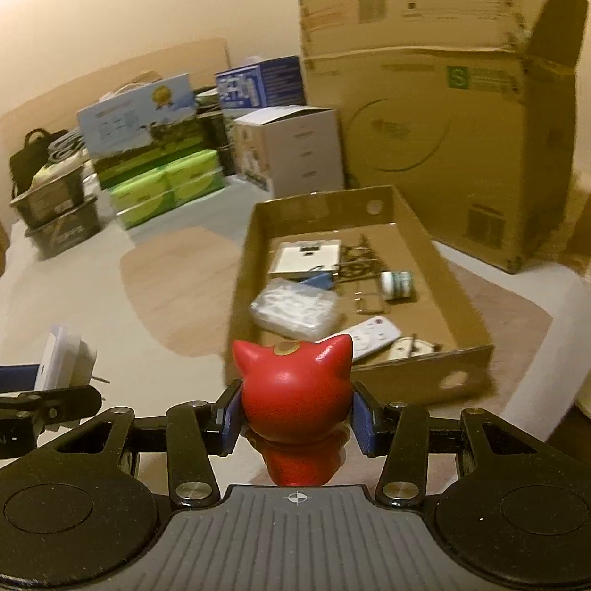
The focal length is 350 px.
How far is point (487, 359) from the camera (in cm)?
24.5
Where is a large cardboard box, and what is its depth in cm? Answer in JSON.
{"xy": [471, 132], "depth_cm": 33.6}
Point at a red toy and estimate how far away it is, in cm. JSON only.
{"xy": [296, 385], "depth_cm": 11.2}
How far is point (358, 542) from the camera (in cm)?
4.5
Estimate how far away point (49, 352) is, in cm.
16.3
